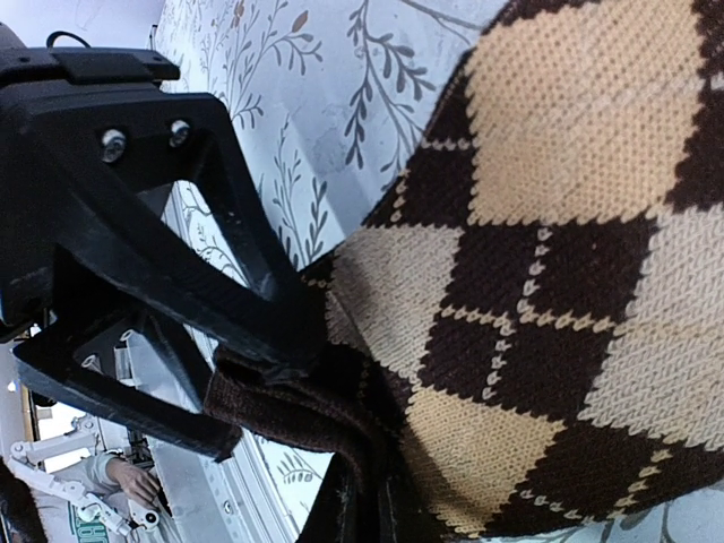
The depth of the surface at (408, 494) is 0.07m.
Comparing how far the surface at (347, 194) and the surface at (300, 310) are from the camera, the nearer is the surface at (300, 310).
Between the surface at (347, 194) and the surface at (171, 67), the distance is 0.07m.
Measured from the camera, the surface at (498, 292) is 0.06m away.
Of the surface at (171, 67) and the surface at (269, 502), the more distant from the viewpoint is the surface at (269, 502).
